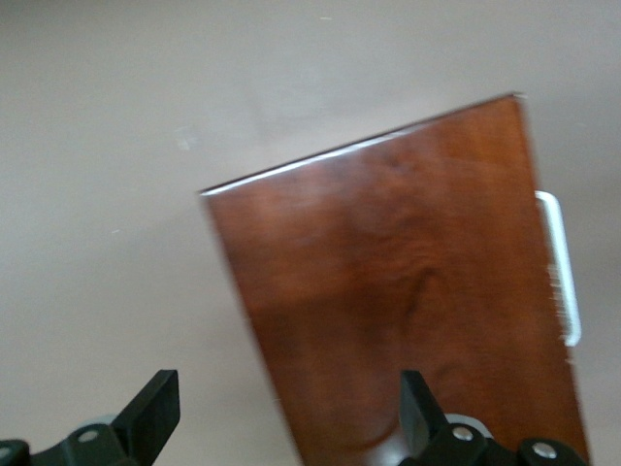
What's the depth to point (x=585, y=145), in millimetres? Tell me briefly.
Depth: 485 mm.

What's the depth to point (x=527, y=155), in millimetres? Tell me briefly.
Depth: 286 mm.

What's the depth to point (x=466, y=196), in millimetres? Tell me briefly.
Depth: 292 mm.

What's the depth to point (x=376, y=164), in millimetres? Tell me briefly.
Depth: 289 mm.

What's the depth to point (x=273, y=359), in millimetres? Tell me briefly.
Depth: 321 mm.

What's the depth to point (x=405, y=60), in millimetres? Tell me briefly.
Depth: 470 mm.

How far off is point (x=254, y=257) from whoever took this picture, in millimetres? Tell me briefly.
304 mm.

